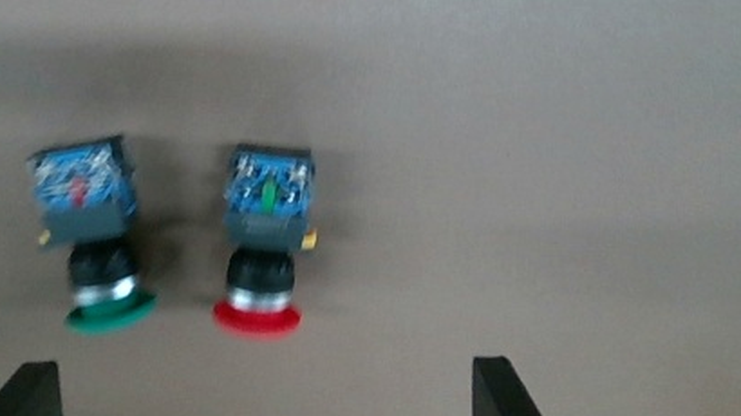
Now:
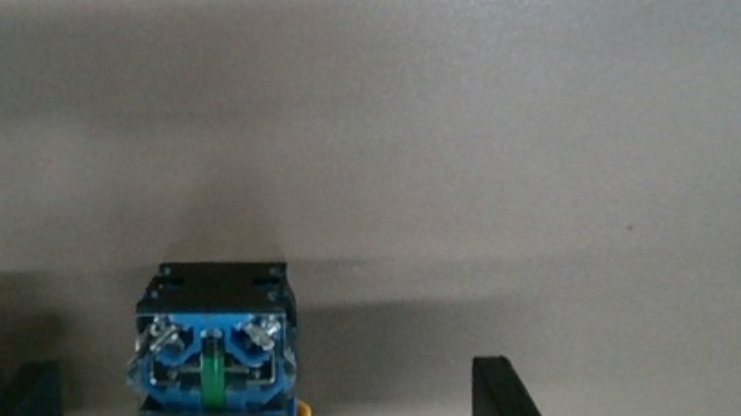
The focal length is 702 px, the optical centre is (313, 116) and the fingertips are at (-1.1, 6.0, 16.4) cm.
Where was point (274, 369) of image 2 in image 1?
[301, 196]
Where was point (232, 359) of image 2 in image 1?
[279, 188]
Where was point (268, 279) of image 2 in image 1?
[302, 154]
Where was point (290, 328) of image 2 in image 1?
[311, 175]
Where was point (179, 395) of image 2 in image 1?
[249, 204]
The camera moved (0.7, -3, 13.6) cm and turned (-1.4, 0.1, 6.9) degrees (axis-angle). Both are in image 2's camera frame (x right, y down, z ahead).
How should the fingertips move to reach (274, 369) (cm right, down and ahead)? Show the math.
Match in image 1: (301, 196)
Lens distortion: small
Without the rotation = (301, 196) rotated by (1.4, -0.1, -6.9) degrees = (308, 180)
Parallax in y = 180 − 369 = -189 px
Pixels from centre = 180 − 116 = 64 px
Depth = (focal length × move down − pixels from centre × move ahead) ÷ parallax = (702 × (-3) − 64 × 13.6) ÷ (-189) = (-2106 − 870.4) ÷ (-189) = -2976.4 ÷ (-189) = 15.7 cm
Right of the camera = (x − centre x) × depth ÷ focal length = (274 − 313) × 15.7 ÷ 702 = -0.9 cm
Down from the camera = (y − centre y) × depth ÷ focal length = (369 − 116) × 15.7 ÷ 702 = 5.7 cm
From the fingertips = (right, down, depth) − fingertips = (-0.9, 5.7, 15.7) − (-1.1, 6.0, 16.4) = (0.2, -0.3, -0.7) cm
Is that point where the fingertips would close? yes
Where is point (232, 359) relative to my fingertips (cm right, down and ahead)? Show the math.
Match in image 1: (279, 188)
Lens distortion: small
Without the rotation = (279, 188) rotated by (1.4, -0.1, -6.9) degrees = (286, 174)
Parallax in y = 174 − 359 = -185 px
Pixels from centre = 174 − 116 = 58 px
Depth = (focal length × move down − pixels from centre × move ahead) ÷ parallax = (702 × (-3) − 58 × 13.6) ÷ (-185) = (-2106 − 788.8) ÷ (-185) = -2894.8 ÷ (-185) = 15.6 cm
Right of the camera = (x − centre x) × depth ÷ focal length = (232 − 313) × 15.6 ÷ 702 = -1.8 cm
Down from the camera = (y − centre y) × depth ÷ focal length = (359 − 116) × 15.6 ÷ 702 = 5.4 cm
From the fingertips = (right, down, depth) − fingertips = (-1.8, 5.4, 15.6) − (-1.1, 6.0, 16.4) = (-0.7, -0.6, -0.8) cm
Is that point where the fingertips would close? yes
